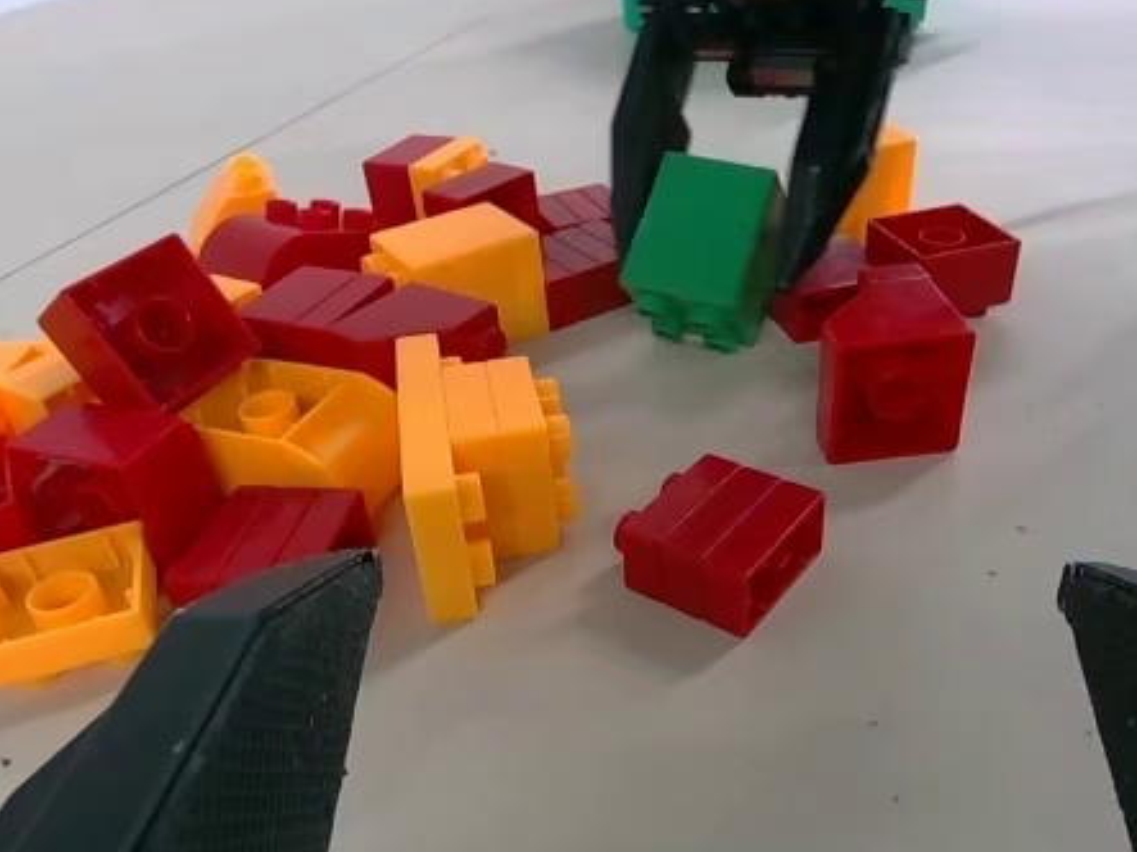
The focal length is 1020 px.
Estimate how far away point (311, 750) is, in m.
0.08
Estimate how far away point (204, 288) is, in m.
0.22
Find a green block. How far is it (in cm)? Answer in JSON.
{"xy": [707, 242], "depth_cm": 26.4}
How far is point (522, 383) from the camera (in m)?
0.21
